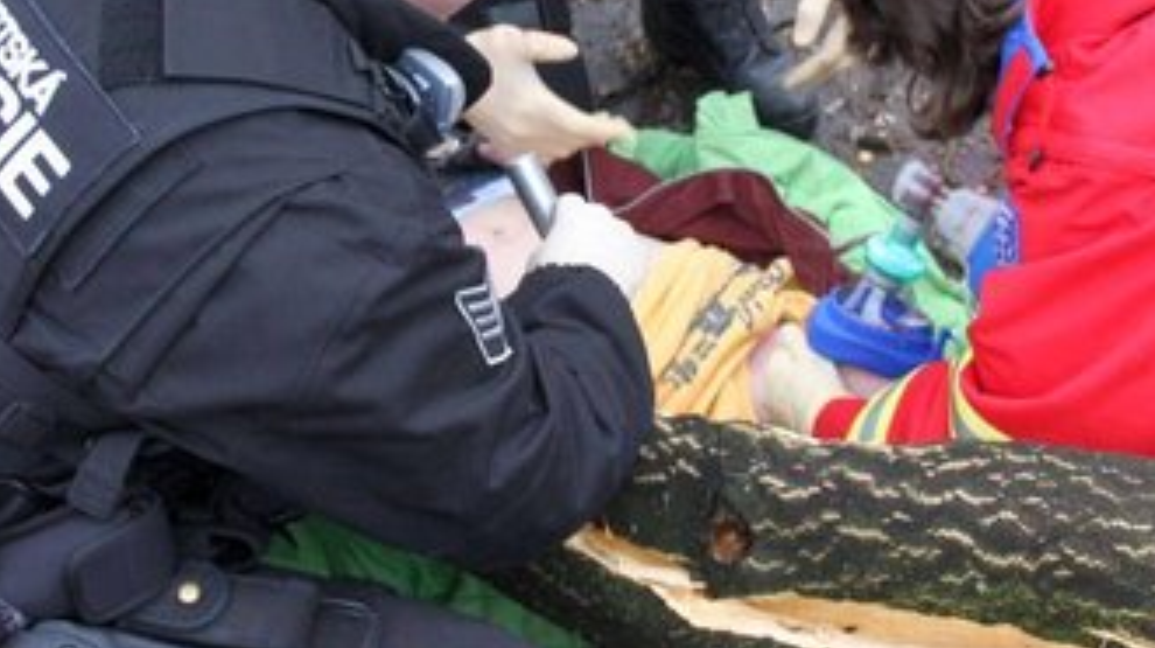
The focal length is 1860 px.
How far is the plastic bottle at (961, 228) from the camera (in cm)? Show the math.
Edges: (913, 159), (1002, 267)
True size: about 22.6 cm
Size in pixels = sqrt((1002 - 913)^2 + (267 - 159)^2) = 140 px
Depth = focal length * true size / size in pixels = 1860 * 22.6 / 140 = 300.3 cm
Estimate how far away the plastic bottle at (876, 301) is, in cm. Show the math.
Edges: (896, 222), (896, 379)
True size: about 22.9 cm
Size in pixels = 379 - 222 = 157 px
Depth = focal length * true size / size in pixels = 1860 * 22.9 / 157 = 271.3 cm
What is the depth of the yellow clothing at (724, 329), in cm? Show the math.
Edges: (631, 304), (813, 304)
True size: about 26.7 cm
Size in pixels = 813 - 631 = 182 px
Depth = focal length * true size / size in pixels = 1860 * 26.7 / 182 = 272.9 cm
